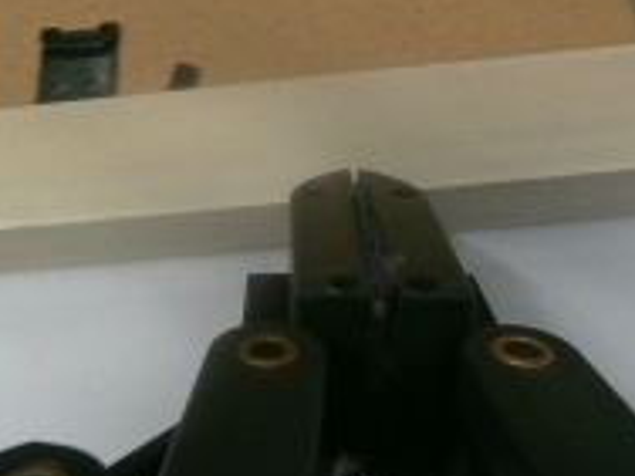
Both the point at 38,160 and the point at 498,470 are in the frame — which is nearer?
the point at 498,470

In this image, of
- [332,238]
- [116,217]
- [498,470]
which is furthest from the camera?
[116,217]

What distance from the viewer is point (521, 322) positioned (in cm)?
12.4

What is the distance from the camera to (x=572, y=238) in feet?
0.423

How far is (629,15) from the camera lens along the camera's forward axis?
13.8 centimetres

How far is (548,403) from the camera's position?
0.217 feet

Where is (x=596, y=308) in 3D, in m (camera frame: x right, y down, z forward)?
(0.046, 0.012, 0.124)

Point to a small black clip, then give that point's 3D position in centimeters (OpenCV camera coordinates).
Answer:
(75,62), at (-4.7, -3.4, 13.7)

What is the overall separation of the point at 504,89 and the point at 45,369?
0.092 metres

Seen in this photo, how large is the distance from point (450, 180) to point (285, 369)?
4.9cm

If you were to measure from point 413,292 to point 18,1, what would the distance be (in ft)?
0.371

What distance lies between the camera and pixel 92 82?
5.30 inches

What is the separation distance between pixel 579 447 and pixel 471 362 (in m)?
0.014

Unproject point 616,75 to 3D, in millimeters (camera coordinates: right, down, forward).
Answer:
(51, -28, 127)

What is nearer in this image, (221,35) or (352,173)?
(352,173)

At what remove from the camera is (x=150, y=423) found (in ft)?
0.394

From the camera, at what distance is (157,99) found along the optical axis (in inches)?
4.94

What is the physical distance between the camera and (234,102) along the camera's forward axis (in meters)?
0.121
